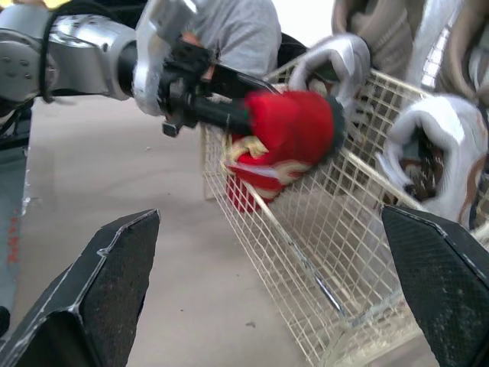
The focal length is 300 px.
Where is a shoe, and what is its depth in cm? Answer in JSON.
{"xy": [452, 125], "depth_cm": 16.6}
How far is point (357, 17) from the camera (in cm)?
28.2
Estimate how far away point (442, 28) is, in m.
0.270
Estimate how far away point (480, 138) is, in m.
0.177
